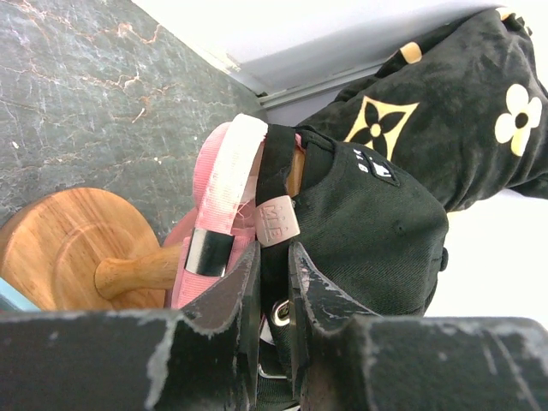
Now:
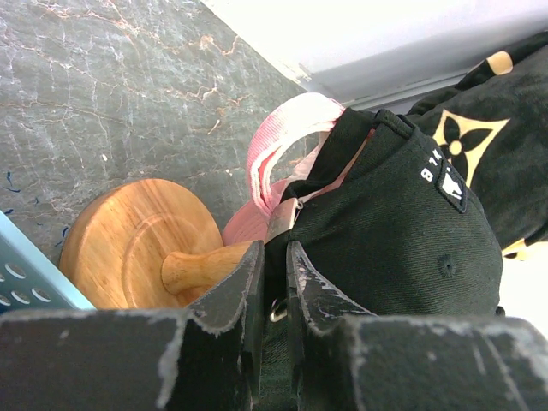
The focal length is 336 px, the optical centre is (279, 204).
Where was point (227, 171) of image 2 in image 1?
[155, 159]
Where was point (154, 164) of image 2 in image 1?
[74, 152]
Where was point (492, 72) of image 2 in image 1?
[405, 61]
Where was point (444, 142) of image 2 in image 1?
[366, 126]
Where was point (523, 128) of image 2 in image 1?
[430, 110]
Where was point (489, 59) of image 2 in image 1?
[402, 49]
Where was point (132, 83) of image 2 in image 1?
[42, 69]
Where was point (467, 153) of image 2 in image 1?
[385, 135]
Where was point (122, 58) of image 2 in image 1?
[27, 43]
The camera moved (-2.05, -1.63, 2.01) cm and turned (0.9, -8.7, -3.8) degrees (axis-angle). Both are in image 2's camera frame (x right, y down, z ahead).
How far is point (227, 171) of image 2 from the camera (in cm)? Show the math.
In image 1: (155, 159)
Lens distortion: small
Without the rotation = (155, 159) rotated by (-0.9, 8.7, 3.8) degrees = (213, 160)
Disparity in x = 213 − 227 = -14 px
Pixels from centre = 213 − 279 = -66 px
Depth = (focal length × move right − pixels from centre × move ahead) ÷ disparity = (336 × (-2.05) − (-66) × 2.01) ÷ (-14) = (-688.8 − (-132.66)) ÷ (-14) = -556.14 ÷ (-14) = 39.7 cm
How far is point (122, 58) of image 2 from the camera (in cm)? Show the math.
In image 1: (27, 43)
Lens distortion: small
Without the rotation = (27, 43) rotated by (-0.9, 8.7, 3.8) degrees = (110, 50)
Disparity in x = 110 − 122 = -12 px
Pixels from centre = 110 − 279 = -169 px
Depth = (focal length × move right − pixels from centre × move ahead) ÷ disparity = (336 × (-2.05) − (-169) × 2.01) ÷ (-12) = (-688.8 − (-339.69)) ÷ (-12) = -349.11 ÷ (-12) = 29.1 cm
